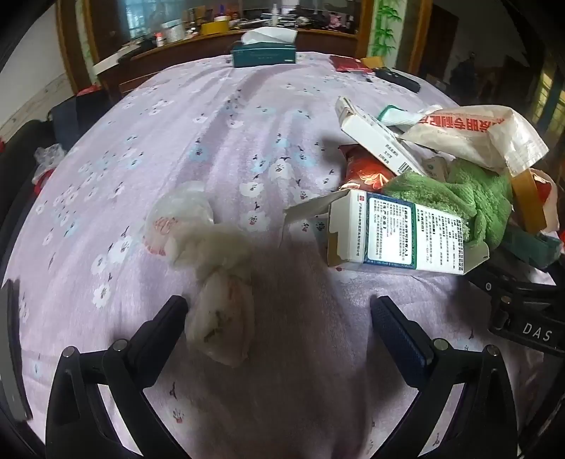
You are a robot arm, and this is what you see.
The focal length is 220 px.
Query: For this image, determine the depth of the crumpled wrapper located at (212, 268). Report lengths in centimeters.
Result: 9.1
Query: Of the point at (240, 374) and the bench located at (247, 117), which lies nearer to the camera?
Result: point at (240, 374)
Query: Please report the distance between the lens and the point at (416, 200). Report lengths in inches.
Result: 3.9
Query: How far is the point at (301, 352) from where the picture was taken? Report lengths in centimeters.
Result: 9.6
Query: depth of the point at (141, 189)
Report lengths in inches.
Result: 6.2
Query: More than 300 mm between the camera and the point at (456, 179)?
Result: Nope
